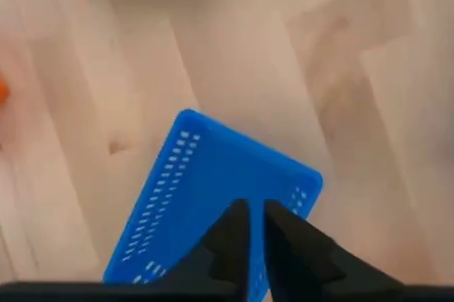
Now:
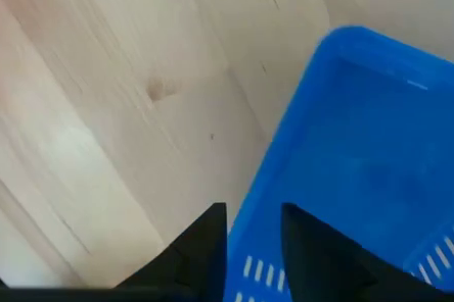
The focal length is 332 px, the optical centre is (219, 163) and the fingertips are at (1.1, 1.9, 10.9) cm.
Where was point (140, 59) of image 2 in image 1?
[106, 126]
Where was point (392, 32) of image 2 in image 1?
[225, 116]
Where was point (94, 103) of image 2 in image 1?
[76, 152]
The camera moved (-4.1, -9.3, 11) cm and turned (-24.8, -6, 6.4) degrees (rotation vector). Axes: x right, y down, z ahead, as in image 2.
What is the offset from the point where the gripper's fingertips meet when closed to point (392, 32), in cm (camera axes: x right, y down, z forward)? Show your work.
Match in image 1: (225, 116)
Lens distortion: small
Corrected for the turn = (225, 116) rotated by (24.8, 6, -6.4) degrees = (249, -55)
Shift in x = 249 - 392 = -143 px
Pixels from centre = 249 - 219 = 30 px
Depth = (focal length * move right - pixels from centre * move ahead) / shift = (332 * (-4.1) - 30 * 11) / (-143) = (-1361.2 - 330) / (-143) = -1691.2 / (-143) = 11.8 cm
Right of the camera = (x - centre x) * depth / focal length = (392 - 219) * 11.8 / 332 = 6.1 cm
Down from the camera = (y - centre y) * depth / focal length = (32 - 163) * 11.8 / 332 = -4.7 cm
From the fingertips = (right, down, depth) - fingertips = (6.1, -4.7, 11.8) - (1.1, 1.9, 10.9) = (5.0, -6.6, 0.9) cm
Between the fingers? no
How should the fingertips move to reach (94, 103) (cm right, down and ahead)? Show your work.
Match in image 1: (76, 152)
Lens distortion: small
Corrected for the turn = (76, 152) rotated by (24.8, 6, -6.4) degrees = (95, 16)
Shift in y = 16 - 103 = -87 px
Pixels from centre = 16 - 163 = -147 px
Depth = (focal length * move down - pixels from centre * move ahead) / shift = (332 * (-9.3) - (-147) * 11) / (-87) = (-3087.6 - (-1617)) / (-87) = -1470.6 / (-87) = 16.9 cm
Right of the camera = (x - centre x) * depth / focal length = (94 - 219) * 16.9 / 332 = -6.4 cm
Down from the camera = (y - centre y) * depth / focal length = (103 - 163) * 16.9 / 332 = -3.1 cm
From the fingertips = (right, down, depth) - fingertips = (-6.4, -3.1, 16.9) - (1.1, 1.9, 10.9) = (-7.5, -5.0, 6.0) cm
Between the fingers? no
